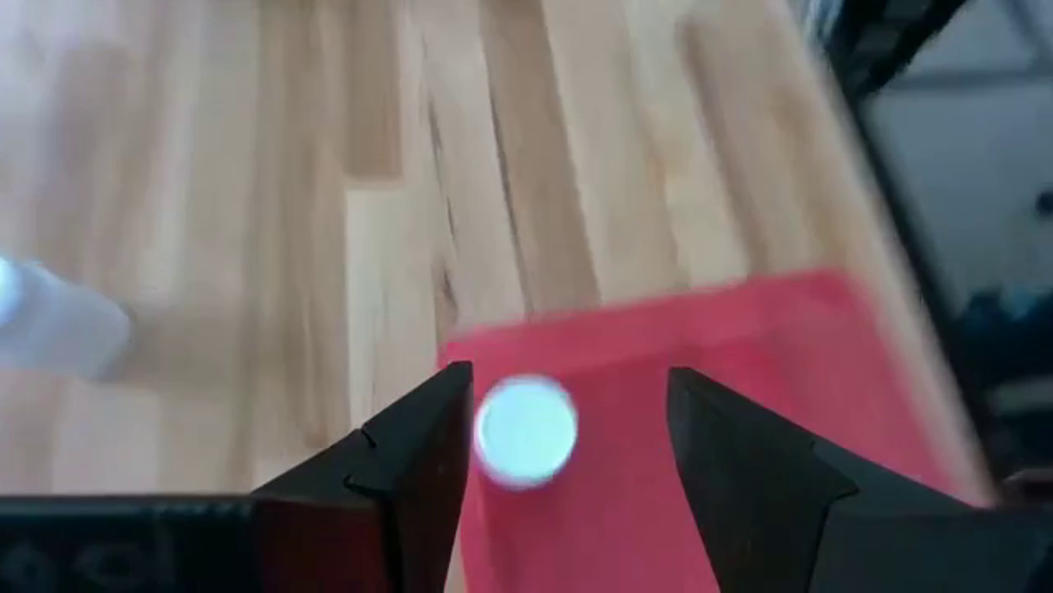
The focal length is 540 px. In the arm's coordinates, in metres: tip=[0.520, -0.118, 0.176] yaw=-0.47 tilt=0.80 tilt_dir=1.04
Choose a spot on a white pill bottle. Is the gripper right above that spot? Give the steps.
White pill bottle: pixel (527, 430)
Where the gripper would land: (544, 464)
Error right in the picture ~ -0.006 m
Error up in the picture ~ 0.012 m
Picture right, in the arm's axes = (cos(yaw), sin(yaw)) = (cos(-0.47), sin(-0.47)) = (0.892, -0.453)
Picture up, in the arm's axes = (-sin(yaw), cos(yaw)) = (0.453, 0.892)
Move = error right * picture right + error up * picture up = -0.006 * (0.892, -0.453) + 0.012 * (0.453, 0.892) = (0.000, 0.013) m
New position = tip + move = (0.520, -0.118) + (0.000, 0.013) = (0.520, -0.105) m
Length of the move = sqrt(0.000**2 + 0.013**2) = 0.013 m
Lined up (within 0.02 m)? 0.013 < 0.02, so yes
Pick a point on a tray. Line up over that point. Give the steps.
Tray: pixel (774, 345)
Where the gripper would land: (544, 464)
Error right in the picture ~ 0.131 m
Error up in the picture ~ 0.073 m
Picture right, in the arm's axes = (cos(yaw), sin(yaw)) = (cos(-0.47), sin(-0.47)) = (0.892, -0.453)
Picture up, in the arm's axes = (-sin(yaw), cos(yaw)) = (0.453, 0.892)
Move = error right * picture right + error up * picture up = 0.131 * (0.892, -0.453) + 0.073 * (0.453, 0.892) = (0.150, 0.006) m
New position = tip + move = (0.520, -0.118) + (0.150, 0.006) = (0.670, -0.112) m
Length of the move = sqrt(0.150**2 + 0.006**2) = 0.150 m
Already lined up (within 0.02 m)? 0.150 >= 0.02, so no
